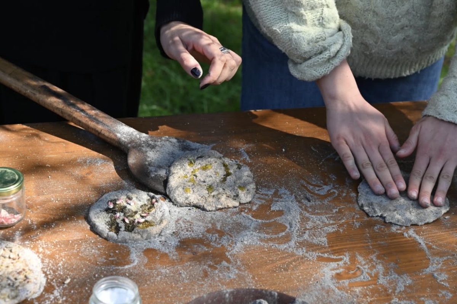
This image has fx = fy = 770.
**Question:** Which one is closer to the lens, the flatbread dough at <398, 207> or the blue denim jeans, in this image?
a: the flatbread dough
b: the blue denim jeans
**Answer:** a

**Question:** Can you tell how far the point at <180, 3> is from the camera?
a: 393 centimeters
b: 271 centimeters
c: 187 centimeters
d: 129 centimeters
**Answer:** d

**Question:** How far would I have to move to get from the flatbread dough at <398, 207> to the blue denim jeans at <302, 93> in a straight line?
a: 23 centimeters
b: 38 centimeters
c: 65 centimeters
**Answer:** b

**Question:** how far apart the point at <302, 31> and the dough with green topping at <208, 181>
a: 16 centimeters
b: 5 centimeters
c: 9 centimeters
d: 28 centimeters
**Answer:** d

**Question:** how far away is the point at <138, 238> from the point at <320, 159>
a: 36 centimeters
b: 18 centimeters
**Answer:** a

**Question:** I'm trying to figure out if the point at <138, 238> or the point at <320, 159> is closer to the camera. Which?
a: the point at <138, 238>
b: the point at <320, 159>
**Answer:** a

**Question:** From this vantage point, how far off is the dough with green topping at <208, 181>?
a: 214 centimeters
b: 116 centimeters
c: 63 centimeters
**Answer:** b

